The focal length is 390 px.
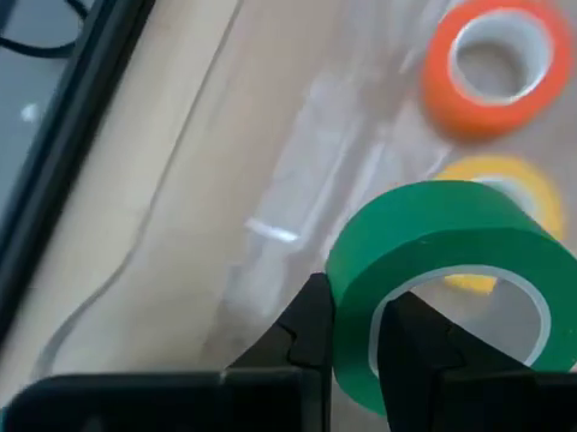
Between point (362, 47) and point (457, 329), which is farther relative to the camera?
point (362, 47)

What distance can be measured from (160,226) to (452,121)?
0.557 feet

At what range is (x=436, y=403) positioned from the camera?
5.9 centimetres

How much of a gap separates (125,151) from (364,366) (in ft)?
0.651

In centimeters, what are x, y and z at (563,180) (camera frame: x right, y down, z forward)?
(14.0, -1.8, 18.8)

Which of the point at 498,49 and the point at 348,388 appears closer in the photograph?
the point at 348,388

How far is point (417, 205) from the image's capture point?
0.298 feet

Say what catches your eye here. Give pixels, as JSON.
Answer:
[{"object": "green tape", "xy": [462, 294]}, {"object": "yellow roll", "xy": [516, 197]}]

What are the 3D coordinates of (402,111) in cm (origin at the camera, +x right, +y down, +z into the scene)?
(6.2, -5.7, 20.7)

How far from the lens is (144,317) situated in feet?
0.743

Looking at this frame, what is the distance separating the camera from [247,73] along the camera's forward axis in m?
0.226

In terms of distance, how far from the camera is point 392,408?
0.272 ft

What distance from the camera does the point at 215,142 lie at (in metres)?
0.227

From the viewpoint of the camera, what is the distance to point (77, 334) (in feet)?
0.765

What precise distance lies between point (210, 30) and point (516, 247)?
8.36 inches

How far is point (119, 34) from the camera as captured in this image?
233 millimetres

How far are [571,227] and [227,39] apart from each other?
0.700 ft

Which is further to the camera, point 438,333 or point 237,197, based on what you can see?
point 237,197
